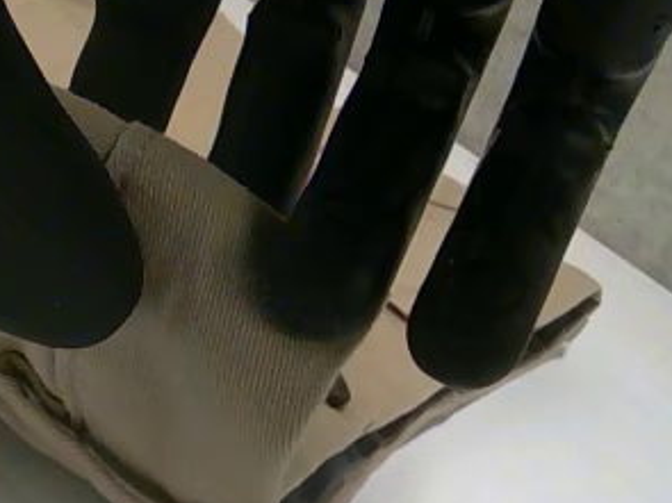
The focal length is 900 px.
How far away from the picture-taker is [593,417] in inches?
15.29

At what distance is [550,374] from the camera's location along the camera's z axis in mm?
404

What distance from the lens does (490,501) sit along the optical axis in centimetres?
28.7

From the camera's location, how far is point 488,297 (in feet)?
0.407

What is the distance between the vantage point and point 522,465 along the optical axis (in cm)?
31.9

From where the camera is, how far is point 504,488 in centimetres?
30.0

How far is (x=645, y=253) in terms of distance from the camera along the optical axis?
2.186 feet

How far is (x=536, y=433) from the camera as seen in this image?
1.134 feet

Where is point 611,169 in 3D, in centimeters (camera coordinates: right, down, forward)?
(18.6, -5.4, 66.5)

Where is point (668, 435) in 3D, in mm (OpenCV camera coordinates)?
(146, 83, 418)

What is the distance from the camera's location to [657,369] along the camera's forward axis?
1.609ft
